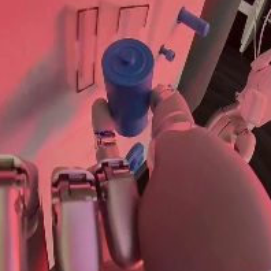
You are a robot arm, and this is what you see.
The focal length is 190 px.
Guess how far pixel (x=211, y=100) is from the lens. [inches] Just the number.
50.5
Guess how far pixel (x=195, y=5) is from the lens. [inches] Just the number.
10.3
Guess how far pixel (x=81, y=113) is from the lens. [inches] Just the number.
7.2
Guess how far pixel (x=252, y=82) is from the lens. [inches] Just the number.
12.4
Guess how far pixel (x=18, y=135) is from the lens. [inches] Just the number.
5.1
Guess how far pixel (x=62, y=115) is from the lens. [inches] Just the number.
6.4
